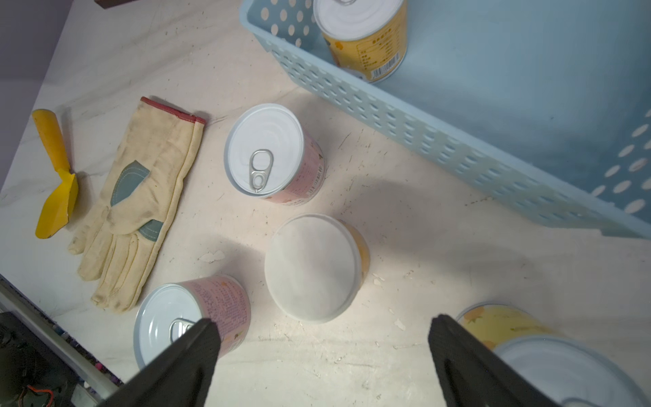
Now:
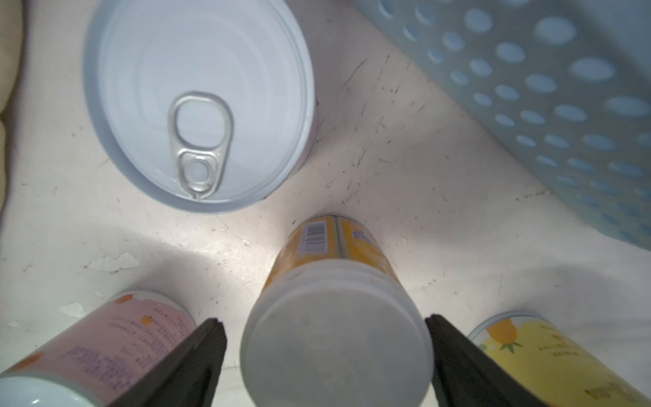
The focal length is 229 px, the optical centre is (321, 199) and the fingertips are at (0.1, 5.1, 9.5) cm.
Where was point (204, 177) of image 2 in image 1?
[260, 182]
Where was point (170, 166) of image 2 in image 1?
[248, 179]
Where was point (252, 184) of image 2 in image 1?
[278, 184]
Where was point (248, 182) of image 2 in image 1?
[276, 183]
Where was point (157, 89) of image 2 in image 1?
[247, 150]
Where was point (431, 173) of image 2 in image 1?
[397, 191]
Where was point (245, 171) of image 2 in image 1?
[276, 178]
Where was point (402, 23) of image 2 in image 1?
[358, 113]
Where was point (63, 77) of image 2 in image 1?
[209, 160]
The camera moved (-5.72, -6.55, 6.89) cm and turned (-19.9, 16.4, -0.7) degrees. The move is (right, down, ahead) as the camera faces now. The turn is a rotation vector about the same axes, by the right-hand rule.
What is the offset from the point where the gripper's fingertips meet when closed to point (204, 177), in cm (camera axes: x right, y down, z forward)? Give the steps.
In image 1: (260, 182)
Lens distortion: small
Corrected for the turn = (260, 182) rotated by (19.9, -16.4, 0.7) degrees = (171, 85)
Shift in y = 85 - 177 = -92 px
Pixels from centre = 85 - 199 = -114 px
Depth = (focal length * move down - pixels from centre * move ahead) / shift = (229 * (-6.55) - (-114) * 6.89) / (-92) = (-1499.95 - (-785.46)) / (-92) = -714.49 / (-92) = 7.8 cm
Right of the camera = (x - centre x) * depth / focal length = (204 - 321) * 7.8 / 229 = -4.0 cm
Down from the camera = (y - centre y) * depth / focal length = (177 - 199) * 7.8 / 229 = -0.7 cm
From the fingertips = (right, down, depth) - fingertips = (-4.0, -0.7, 7.8) - (0.1, 5.1, 9.5) = (-4.1, -5.8, -1.7) cm
Would the fingertips close on that exact spot? no
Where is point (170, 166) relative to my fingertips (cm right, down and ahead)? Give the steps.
In image 1: (248, 179)
Lens distortion: small
Corrected for the turn = (248, 179) rotated by (19.9, -16.4, 0.7) degrees = (153, 80)
Shift in y = 80 - 166 = -86 px
Pixels from centre = 80 - 199 = -119 px
Depth = (focal length * move down - pixels from centre * move ahead) / shift = (229 * (-6.55) - (-119) * 6.89) / (-86) = (-1499.95 - (-819.91)) / (-86) = -680.04 / (-86) = 7.9 cm
Right of the camera = (x - centre x) * depth / focal length = (170 - 321) * 7.9 / 229 = -5.2 cm
Down from the camera = (y - centre y) * depth / focal length = (166 - 199) * 7.9 / 229 = -1.1 cm
From the fingertips = (right, down, depth) - fingertips = (-5.2, -1.1, 7.9) - (0.1, 5.1, 9.5) = (-5.3, -6.2, -1.6) cm
Would the fingertips close on that exact spot? no
